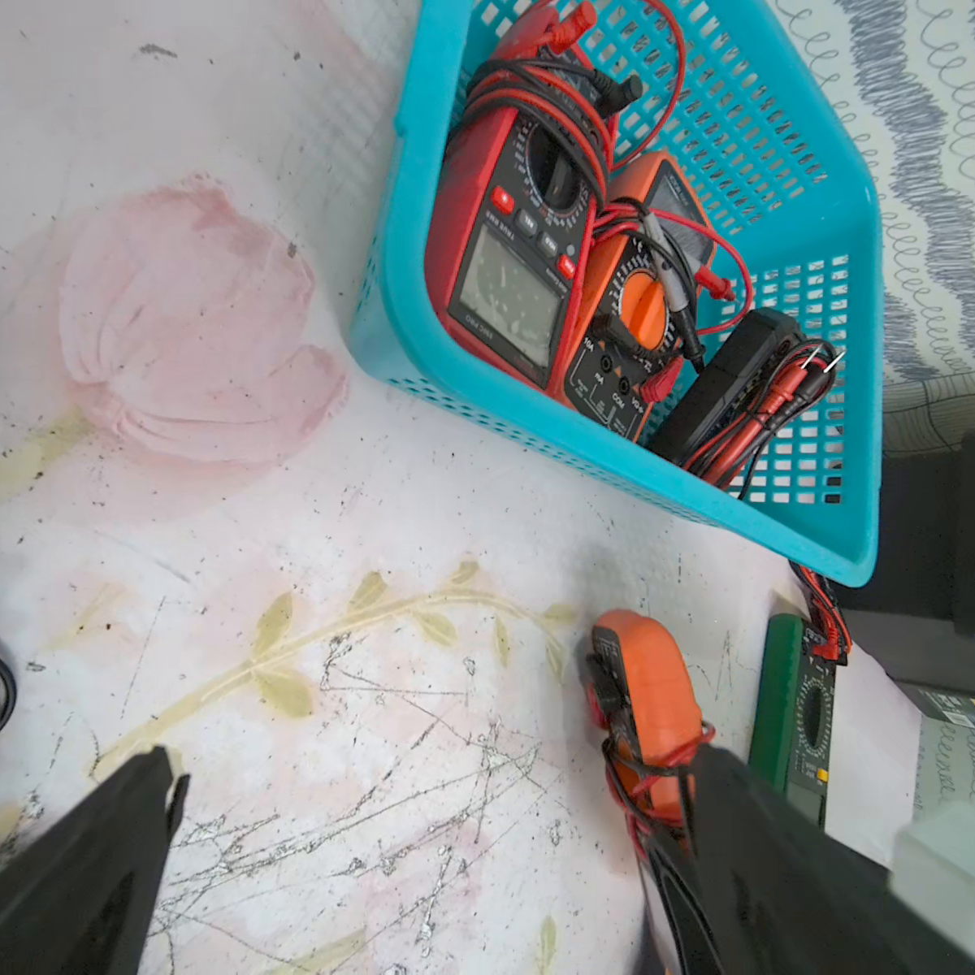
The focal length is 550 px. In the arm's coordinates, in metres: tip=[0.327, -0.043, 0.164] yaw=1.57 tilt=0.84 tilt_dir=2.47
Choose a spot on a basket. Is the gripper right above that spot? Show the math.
Basket: pixel (763, 150)
Going straight down, the gripper lands at: (218, 666)
Error right in the image ~ 0.298 m
Error up in the image ~ 0.280 m
Image right, in the arm's axes = (cos(yaw), sin(yaw)) = (cos(1.57), sin(1.57)) = (0.001, 1.000)
Image up, in the arm's axes = (-sin(yaw), cos(yaw)) = (-1.000, 0.001)
Move = error right * image right + error up * image up = 0.298 * (0.001, 1.000) + 0.280 * (-1.000, 0.001) = (-0.280, 0.298) m
Goal = tip + move = (0.327, -0.043) + (-0.280, 0.298) = (0.047, 0.255) m
Distance to move = sqrt((-0.280)**2 + 0.298**2) = 0.409 m
Lined up (within 0.02 m)? 0.409 >= 0.02, so no
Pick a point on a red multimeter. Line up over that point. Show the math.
Red multimeter: pixel (514, 197)
Going straight down, the gripper lands at: (218, 666)
Error right in the image ~ 0.100 m
Error up in the image ~ 0.187 m
Image right, in the arm's axes = (cos(yaw), sin(yaw)) = (cos(1.57), sin(1.57)) = (0.001, 1.000)
Image up, in the arm's axes = (-sin(yaw), cos(yaw)) = (-1.000, 0.001)
Move = error right * image right + error up * image up = 0.100 * (0.001, 1.000) + 0.187 * (-1.000, 0.001) = (-0.187, 0.100) m
Goal = tip + move = (0.327, -0.043) + (-0.187, 0.100) = (0.140, 0.057) m
Distance to move = sqrt((-0.187)**2 + 0.100**2) = 0.212 m
Lined up to begin with (within 0.02 m)? 0.212 >= 0.02, so no
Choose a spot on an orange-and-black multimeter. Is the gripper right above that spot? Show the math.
Orange-and-black multimeter: pixel (622, 343)
Going straight down, the gripper lands at: (218, 666)
Error right in the image ~ 0.187 m
Error up in the image ~ 0.145 m
Image right, in the arm's axes = (cos(yaw), sin(yaw)) = (cos(1.57), sin(1.57)) = (0.001, 1.000)
Image up, in the arm's axes = (-sin(yaw), cos(yaw)) = (-1.000, 0.001)
Move = error right * image right + error up * image up = 0.187 * (0.001, 1.000) + 0.145 * (-1.000, 0.001) = (-0.145, 0.187) m
Goal = tip + move = (0.327, -0.043) + (-0.145, 0.187) = (0.182, 0.144) m
Distance to move = sqrt((-0.145)**2 + 0.187**2) = 0.237 m
Lined up (within 0.02 m)? 0.237 >= 0.02, so no
